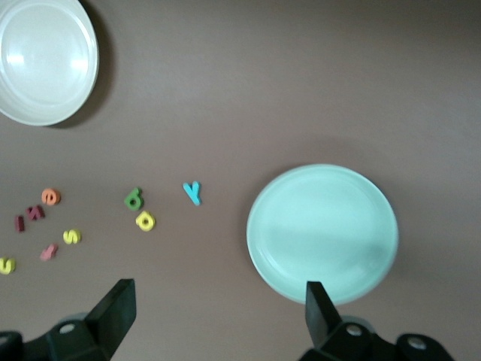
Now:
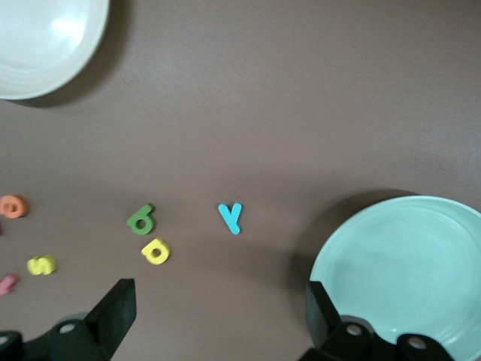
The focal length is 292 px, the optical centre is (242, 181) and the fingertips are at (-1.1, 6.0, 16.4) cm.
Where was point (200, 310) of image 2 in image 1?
[178, 262]
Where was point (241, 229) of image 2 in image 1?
[201, 201]
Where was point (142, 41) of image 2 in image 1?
[124, 77]
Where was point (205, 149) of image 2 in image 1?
[171, 146]
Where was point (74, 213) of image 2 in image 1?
[90, 199]
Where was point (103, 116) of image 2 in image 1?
[102, 130]
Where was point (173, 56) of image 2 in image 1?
[147, 84]
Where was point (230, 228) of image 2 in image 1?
[193, 200]
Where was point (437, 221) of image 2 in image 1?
[337, 183]
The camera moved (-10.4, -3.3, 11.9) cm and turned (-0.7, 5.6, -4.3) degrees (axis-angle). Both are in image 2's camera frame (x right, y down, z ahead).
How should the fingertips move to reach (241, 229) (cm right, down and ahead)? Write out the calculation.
Match in image 1: (201, 201)
Lens distortion: small
Without the rotation = (201, 201) rotated by (0.7, -5.6, 4.3) degrees = (170, 193)
Shift in x = 170 - 241 = -71 px
Pixels from centre = 170 - 242 = -72 px
Depth = (focal length * move right - pixels from centre * move ahead) / shift = (292 * (-10.4) - (-72) * 11.9) / (-71) = (-3036.8 - (-856.8)) / (-71) = -2180 / (-71) = 30.7 cm
Right of the camera = (x - centre x) * depth / focal length = (241 - 242) * 30.7 / 292 = -0.1 cm
Down from the camera = (y - centre y) * depth / focal length = (229 - 181) * 30.7 / 292 = 5.0 cm
From the fingertips = (right, down, depth) - fingertips = (-0.1, 5.0, 30.7) - (-1.1, 6.0, 16.4) = (1.0, -1.0, 14.3) cm
Between the fingers? no
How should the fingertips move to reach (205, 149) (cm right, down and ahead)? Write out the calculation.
Match in image 1: (171, 146)
Lens distortion: small
Without the rotation = (171, 146) rotated by (0.7, -5.6, 4.3) degrees = (143, 135)
Shift in x = 143 - 205 = -62 px
Pixels from centre = 143 - 242 = -99 px
Depth = (focal length * move right - pixels from centre * move ahead) / shift = (292 * (-10.4) - (-99) * 11.9) / (-62) = (-3036.8 - (-1178.1)) / (-62) = -1858.7 / (-62) = 30.0 cm
Right of the camera = (x - centre x) * depth / focal length = (205 - 242) * 30.0 / 292 = -3.8 cm
Down from the camera = (y - centre y) * depth / focal length = (149 - 181) * 30.0 / 292 = -3.3 cm
From the fingertips = (right, down, depth) - fingertips = (-3.8, -3.3, 30.0) - (-1.1, 6.0, 16.4) = (-2.7, -9.3, 13.6) cm
Between the fingers? no
